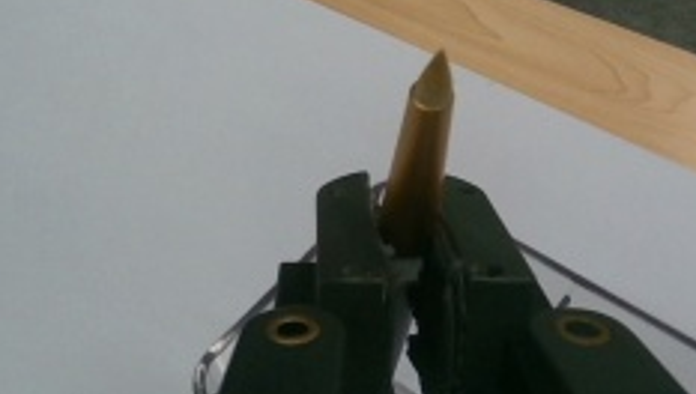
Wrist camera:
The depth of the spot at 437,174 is 9.1 centimetres.
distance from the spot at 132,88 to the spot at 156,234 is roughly 9.3 centimetres
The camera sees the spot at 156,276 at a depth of 24.6 centimetres.
